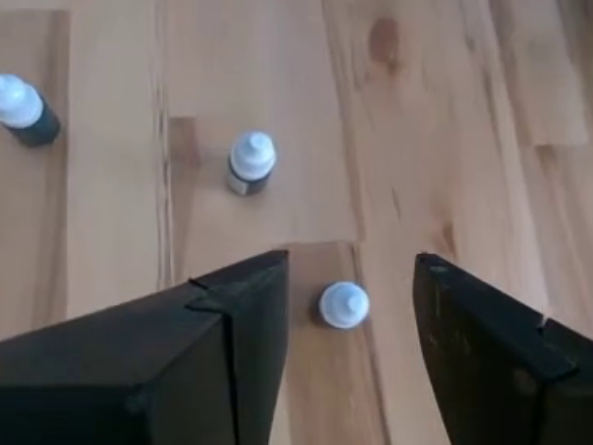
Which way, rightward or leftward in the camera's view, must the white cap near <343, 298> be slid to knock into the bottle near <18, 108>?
Leftward.

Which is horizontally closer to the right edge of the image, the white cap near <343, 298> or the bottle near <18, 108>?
The white cap.

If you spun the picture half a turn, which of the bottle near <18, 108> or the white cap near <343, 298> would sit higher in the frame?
The white cap.

